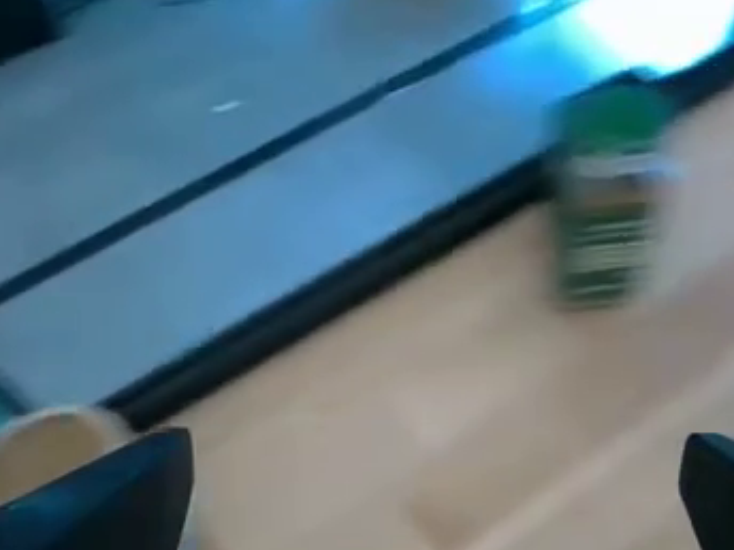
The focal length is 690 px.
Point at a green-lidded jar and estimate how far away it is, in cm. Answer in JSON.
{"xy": [617, 116], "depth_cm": 30.4}
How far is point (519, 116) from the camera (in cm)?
180.3
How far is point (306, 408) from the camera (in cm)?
36.1
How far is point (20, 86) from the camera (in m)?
2.235
